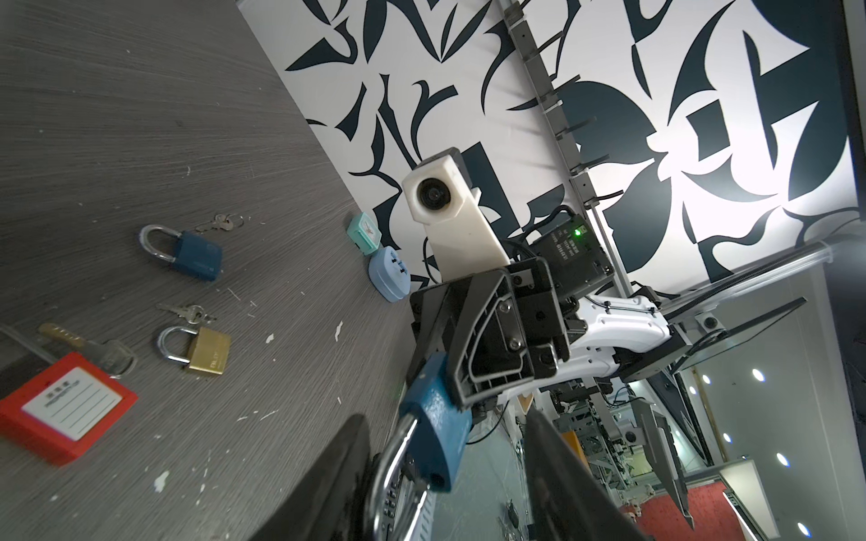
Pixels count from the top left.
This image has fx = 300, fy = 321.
Q: To spot the brass padlock at (209, 353) near the beginning of an edge-to-edge sweep of the photo, should the sweep begin at the right or left edge? Return JSON.
A: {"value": "left"}
Q: Which side edge of the frame is the key at (85, 346) farthest from: left or right? Return JSON.
A: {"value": "right"}
Q: To slide the brass padlock at (209, 353) away from the centre of the photo, which side of it should I push, right or left? Return JSON.
A: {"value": "right"}
